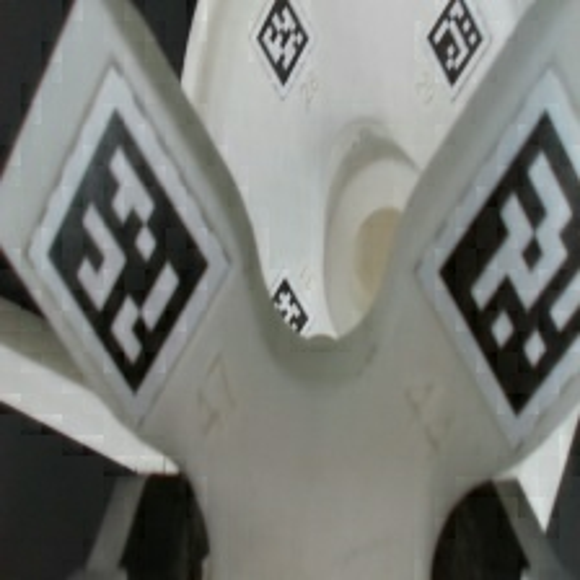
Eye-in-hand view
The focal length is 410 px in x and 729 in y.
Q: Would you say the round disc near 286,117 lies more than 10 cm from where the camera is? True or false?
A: True.
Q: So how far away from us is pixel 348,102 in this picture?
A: Around 22.2 cm.
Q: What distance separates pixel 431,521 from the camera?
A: Around 7.5 cm.
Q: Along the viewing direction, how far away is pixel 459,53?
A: Around 21.3 cm.
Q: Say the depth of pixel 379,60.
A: Around 21.7 cm.
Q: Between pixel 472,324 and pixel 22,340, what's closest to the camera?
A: Pixel 472,324.
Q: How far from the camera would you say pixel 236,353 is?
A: Around 6.9 cm.
